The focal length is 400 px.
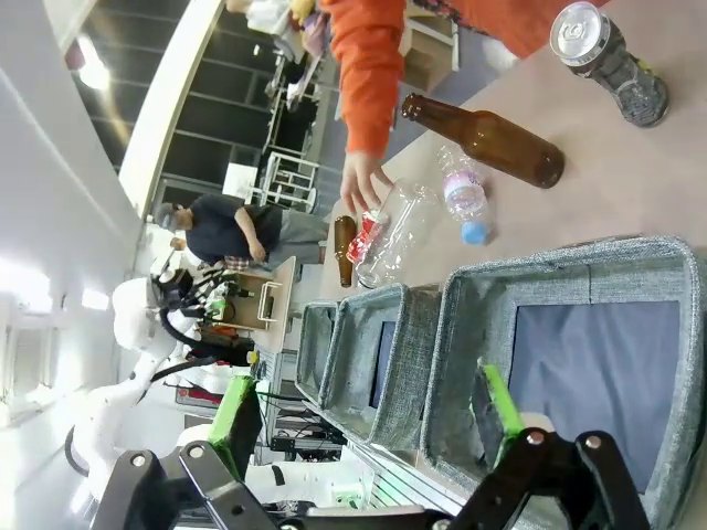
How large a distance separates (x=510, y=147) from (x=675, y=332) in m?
0.239

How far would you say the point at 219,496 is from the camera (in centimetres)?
7.7

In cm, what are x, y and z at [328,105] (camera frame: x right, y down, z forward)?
(-40.2, -258.4, 582.5)

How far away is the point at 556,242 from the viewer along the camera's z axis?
15.63 inches

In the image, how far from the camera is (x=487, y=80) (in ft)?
6.909

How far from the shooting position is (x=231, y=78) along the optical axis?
5.916 meters

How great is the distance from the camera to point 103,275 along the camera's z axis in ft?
13.038

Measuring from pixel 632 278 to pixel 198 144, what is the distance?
652.4cm

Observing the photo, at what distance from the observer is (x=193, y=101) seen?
5.761 metres

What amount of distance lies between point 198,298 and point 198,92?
6.171m

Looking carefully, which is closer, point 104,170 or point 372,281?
point 372,281

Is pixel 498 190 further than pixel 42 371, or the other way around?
pixel 42 371

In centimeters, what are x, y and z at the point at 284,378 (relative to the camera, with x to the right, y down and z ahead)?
(-44.2, 66.6, 243.9)

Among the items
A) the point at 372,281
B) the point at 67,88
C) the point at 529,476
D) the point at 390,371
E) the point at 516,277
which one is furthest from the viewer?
the point at 67,88

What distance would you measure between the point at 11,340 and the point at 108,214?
2.224m

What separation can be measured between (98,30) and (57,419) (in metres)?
5.881

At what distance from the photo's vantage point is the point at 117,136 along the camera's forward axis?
16.715 ft

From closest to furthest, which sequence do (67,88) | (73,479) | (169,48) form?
(67,88) → (73,479) → (169,48)

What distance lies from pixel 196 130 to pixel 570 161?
6472 millimetres

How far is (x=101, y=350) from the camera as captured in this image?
161.36 inches

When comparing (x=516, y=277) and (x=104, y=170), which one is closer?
(x=516, y=277)

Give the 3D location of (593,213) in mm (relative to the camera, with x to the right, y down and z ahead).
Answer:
(240, -59, 351)

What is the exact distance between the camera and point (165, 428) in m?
4.813
